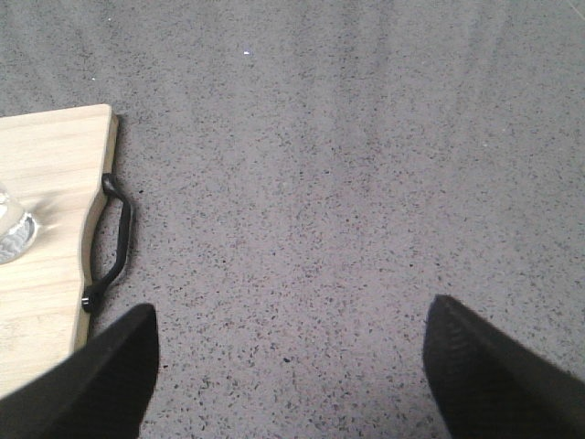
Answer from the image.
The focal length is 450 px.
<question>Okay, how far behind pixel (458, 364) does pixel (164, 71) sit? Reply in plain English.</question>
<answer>Approximately 35.4 cm.</answer>
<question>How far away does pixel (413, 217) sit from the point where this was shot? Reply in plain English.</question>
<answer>Roughly 32.6 cm from the viewpoint.</answer>
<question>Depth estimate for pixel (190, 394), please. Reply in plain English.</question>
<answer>Around 25.9 cm.</answer>
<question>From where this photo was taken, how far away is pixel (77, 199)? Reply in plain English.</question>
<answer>Its depth is about 33.0 cm.</answer>
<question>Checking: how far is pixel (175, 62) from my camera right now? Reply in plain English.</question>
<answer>The depth is 45.9 cm.</answer>
